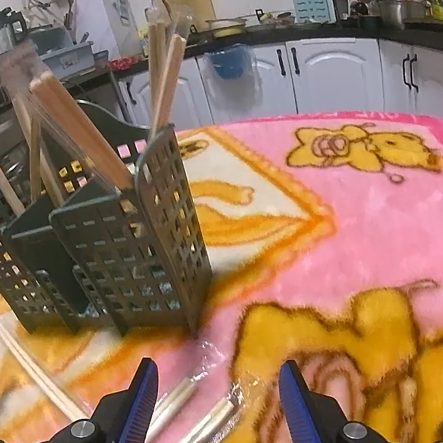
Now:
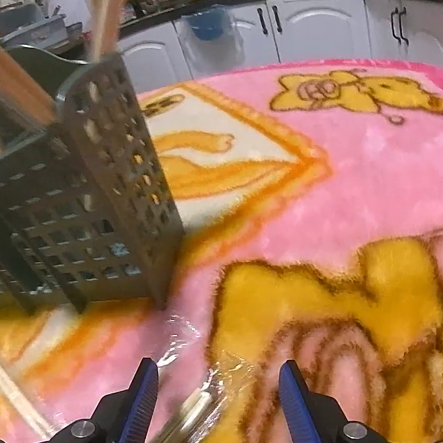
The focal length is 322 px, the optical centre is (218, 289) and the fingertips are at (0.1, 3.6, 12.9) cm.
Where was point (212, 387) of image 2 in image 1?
[234, 397]
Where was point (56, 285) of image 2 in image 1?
[104, 311]
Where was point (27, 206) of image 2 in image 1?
[93, 247]
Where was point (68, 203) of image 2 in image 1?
[129, 248]
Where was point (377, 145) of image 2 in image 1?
[377, 204]
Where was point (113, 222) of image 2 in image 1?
[165, 267]
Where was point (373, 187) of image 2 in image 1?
[369, 244]
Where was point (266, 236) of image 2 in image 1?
[279, 283]
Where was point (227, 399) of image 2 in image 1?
[246, 406]
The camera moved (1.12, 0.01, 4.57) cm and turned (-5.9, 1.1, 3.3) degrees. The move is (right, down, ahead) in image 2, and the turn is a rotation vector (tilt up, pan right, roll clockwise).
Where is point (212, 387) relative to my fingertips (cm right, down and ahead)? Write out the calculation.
In image 1: (234, 397)
Lens distortion: too large to triangulate
Depth ≈ 13.7 cm
Right of the camera = (x - centre x) * depth / focal length = (212 - 218) * 13.7 / 322 = -0.3 cm
Down from the camera = (y - centre y) * depth / focal length = (387 - 289) * 13.7 / 322 = 4.2 cm
From the fingertips = (right, down, depth) - fingertips = (-0.3, 4.2, 13.7) - (0.1, 3.6, 12.9) = (-0.4, 0.6, 0.8) cm
Between the fingers? maybe
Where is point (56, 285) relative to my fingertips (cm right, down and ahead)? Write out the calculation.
In image 1: (104, 311)
Lens distortion: too large to triangulate
Depth ≈ 17.5 cm
Right of the camera ≈ -9.6 cm
Down from the camera ≈ -0.2 cm
From the fingertips = (right, down, depth) - fingertips = (-9.6, -0.2, 17.5) - (0.1, 3.6, 12.9) = (-9.7, -3.8, 4.6) cm
Between the fingers? no
